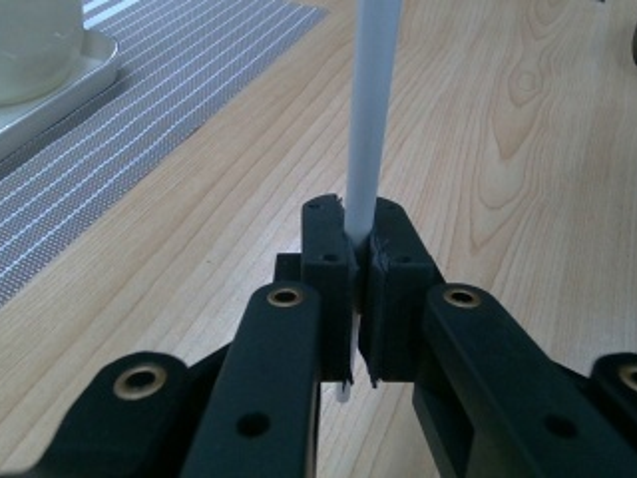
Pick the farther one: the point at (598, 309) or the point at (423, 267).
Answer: the point at (598, 309)
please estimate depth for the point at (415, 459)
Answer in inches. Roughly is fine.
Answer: ~6 in
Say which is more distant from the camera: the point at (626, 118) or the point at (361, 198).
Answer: the point at (626, 118)
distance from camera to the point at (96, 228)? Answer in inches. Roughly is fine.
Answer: ~8 in
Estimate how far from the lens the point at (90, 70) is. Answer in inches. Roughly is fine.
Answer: ~11 in
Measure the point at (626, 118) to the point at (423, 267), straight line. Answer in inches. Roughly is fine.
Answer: ~10 in
